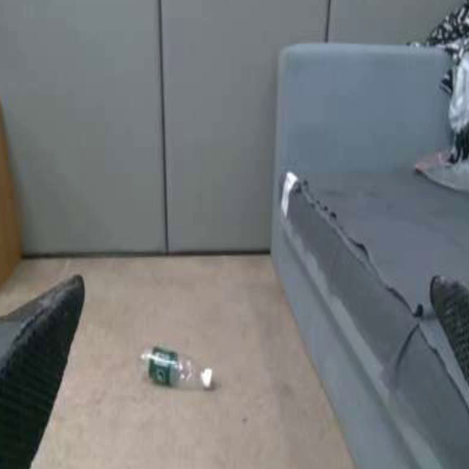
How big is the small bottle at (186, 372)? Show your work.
Physical size ≈ 17.9 cm
Edges: (142, 362), (212, 379)
Apparent size = sqrt((212 - 142)^2 + (379 - 362)^2) = 72 px
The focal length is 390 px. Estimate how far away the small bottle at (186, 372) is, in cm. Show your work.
Distance = focal length * physical size / apparent size = 390 * 17.9 / 72 = 97.0 cm
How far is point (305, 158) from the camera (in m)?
1.38
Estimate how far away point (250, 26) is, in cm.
142.0
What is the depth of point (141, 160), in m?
1.56
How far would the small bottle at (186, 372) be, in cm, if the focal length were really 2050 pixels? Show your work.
Distance = focal length * physical size / apparent size = 2050 * 17.9 / 72 = 509.7 cm
